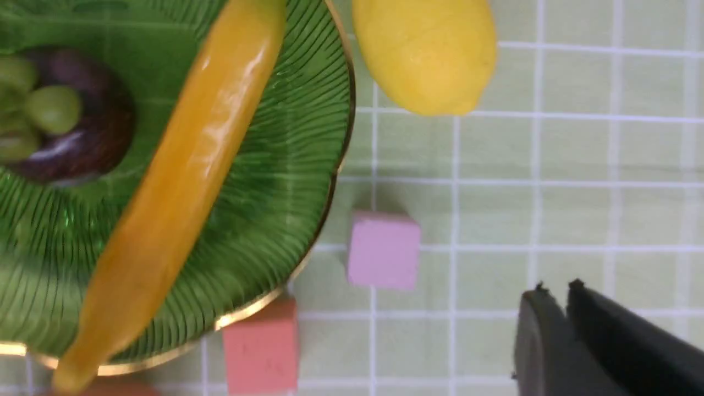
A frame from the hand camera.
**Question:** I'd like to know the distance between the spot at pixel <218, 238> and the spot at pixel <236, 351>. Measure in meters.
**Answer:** About 0.063 m

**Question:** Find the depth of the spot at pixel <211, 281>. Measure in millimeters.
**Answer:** About 270 mm

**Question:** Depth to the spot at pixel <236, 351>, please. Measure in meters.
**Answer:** About 0.258 m

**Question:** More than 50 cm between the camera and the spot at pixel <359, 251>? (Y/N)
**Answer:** N

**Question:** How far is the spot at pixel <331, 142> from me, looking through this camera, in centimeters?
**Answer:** About 26.5 cm

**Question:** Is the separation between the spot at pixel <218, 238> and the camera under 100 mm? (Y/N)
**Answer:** N

